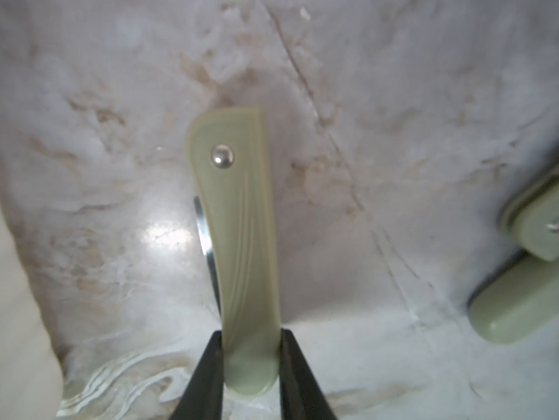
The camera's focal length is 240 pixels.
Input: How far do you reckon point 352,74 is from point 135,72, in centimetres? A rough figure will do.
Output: roughly 6 centimetres
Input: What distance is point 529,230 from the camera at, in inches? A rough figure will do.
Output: Its depth is about 3 inches.
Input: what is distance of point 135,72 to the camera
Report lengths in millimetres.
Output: Close to 61 millimetres.
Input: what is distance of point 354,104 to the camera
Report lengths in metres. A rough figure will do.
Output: Maybe 0.07 metres.
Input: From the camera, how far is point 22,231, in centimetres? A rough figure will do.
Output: 8 centimetres.
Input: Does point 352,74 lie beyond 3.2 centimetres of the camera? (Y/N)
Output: Y
